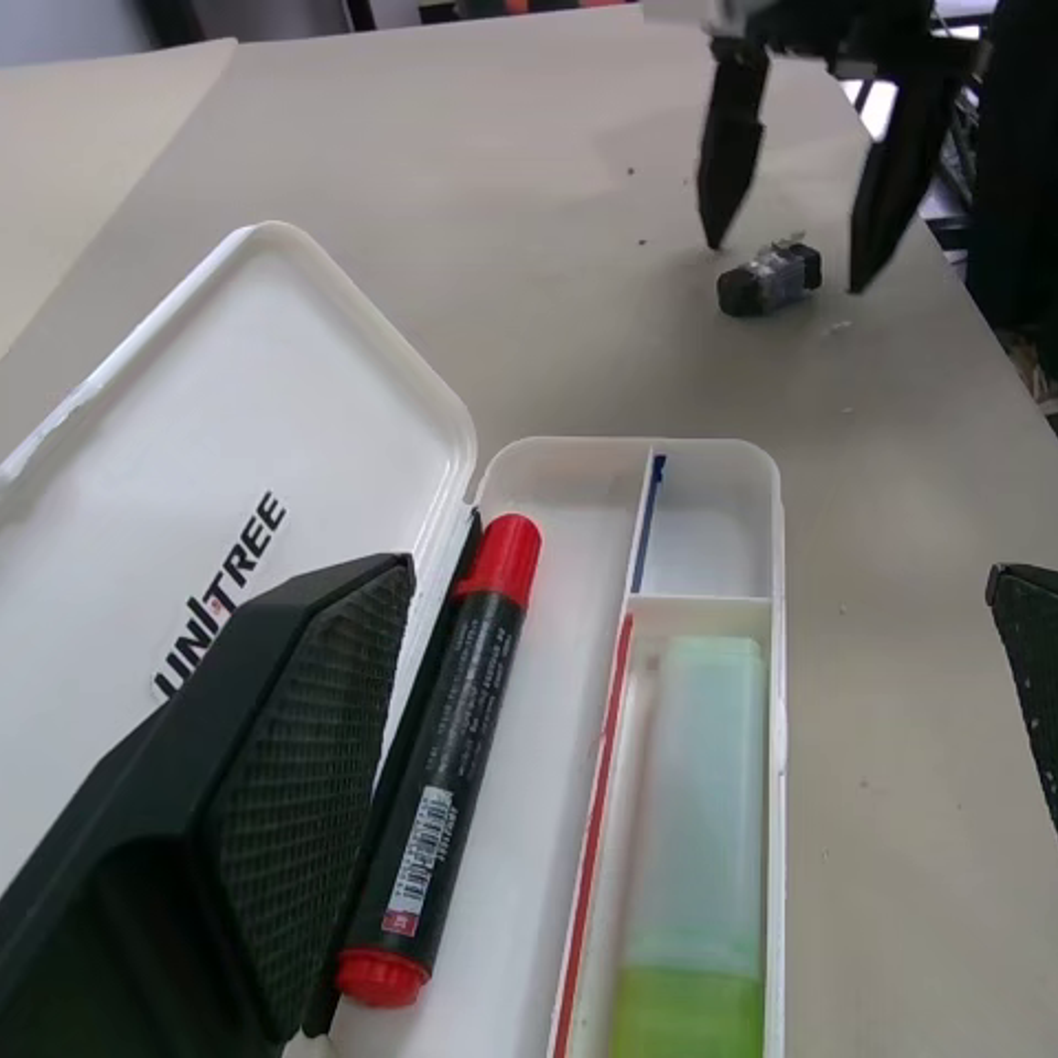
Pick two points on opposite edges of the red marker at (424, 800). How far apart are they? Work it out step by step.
Real size ≈ 12.2 cm
Endpoints: (372, 1005), (498, 516)
Apparent size = sqrt((498 - 372)^2 + (1005 - 516)^2) = 505 px
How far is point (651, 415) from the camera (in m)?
0.294
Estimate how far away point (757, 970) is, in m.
0.161
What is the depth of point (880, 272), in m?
0.315
